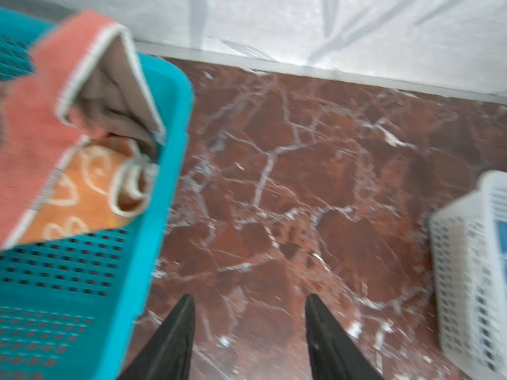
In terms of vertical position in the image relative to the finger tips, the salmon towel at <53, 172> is further up.
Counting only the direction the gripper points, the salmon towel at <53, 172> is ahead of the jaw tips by 15cm.
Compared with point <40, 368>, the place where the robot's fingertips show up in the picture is higher.
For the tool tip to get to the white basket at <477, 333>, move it 27cm right, 18cm down and 9cm forward.
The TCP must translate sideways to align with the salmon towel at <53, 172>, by 20cm left.
